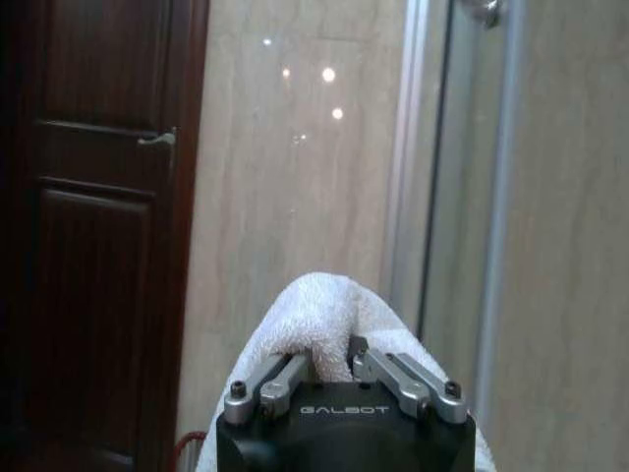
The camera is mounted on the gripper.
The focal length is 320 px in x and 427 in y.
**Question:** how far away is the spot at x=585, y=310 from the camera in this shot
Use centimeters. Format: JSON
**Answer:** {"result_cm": 74.2}

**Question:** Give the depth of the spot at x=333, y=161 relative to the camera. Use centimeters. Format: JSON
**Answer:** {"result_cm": 82.2}

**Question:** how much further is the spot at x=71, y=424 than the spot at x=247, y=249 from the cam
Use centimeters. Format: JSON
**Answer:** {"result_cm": 19.9}

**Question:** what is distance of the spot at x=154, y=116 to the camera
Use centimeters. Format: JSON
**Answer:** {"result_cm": 99.8}

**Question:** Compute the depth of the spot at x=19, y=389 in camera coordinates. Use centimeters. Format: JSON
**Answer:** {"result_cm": 107.4}

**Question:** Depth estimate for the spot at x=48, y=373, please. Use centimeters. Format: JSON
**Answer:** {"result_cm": 105.8}

